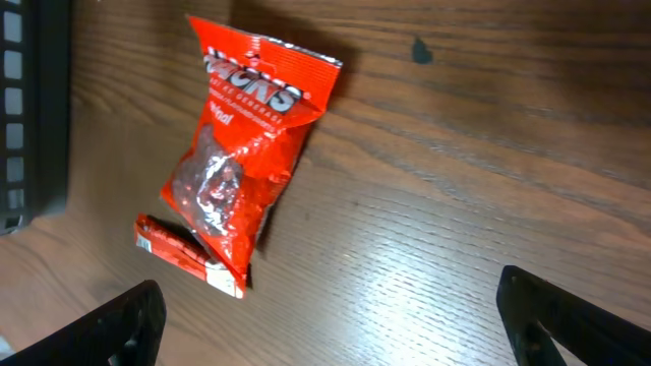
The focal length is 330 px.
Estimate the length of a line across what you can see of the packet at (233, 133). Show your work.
Actual size ≈ 14.9 cm
Opposite edges: (198, 238), (267, 36)
Size in pixels = sqrt((267 - 198)^2 + (238 - 36)^2) = 213 px
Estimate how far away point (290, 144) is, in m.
0.20
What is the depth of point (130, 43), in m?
0.32
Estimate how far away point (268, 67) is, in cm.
20.6
